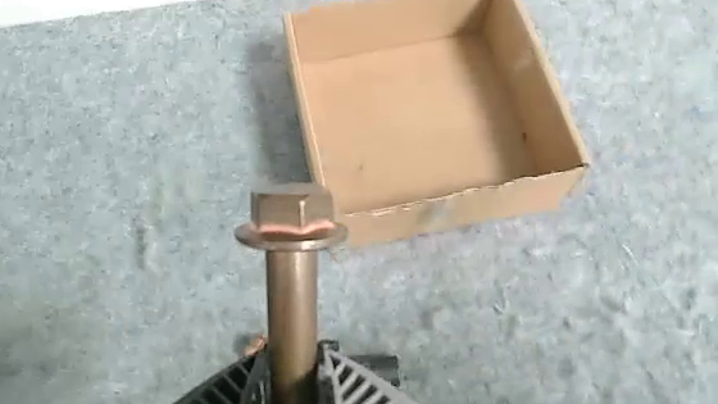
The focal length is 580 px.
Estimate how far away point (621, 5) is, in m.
0.42
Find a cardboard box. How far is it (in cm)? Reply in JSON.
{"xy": [439, 126], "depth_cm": 39.4}
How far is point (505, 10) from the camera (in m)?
0.38
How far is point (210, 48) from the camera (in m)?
0.43
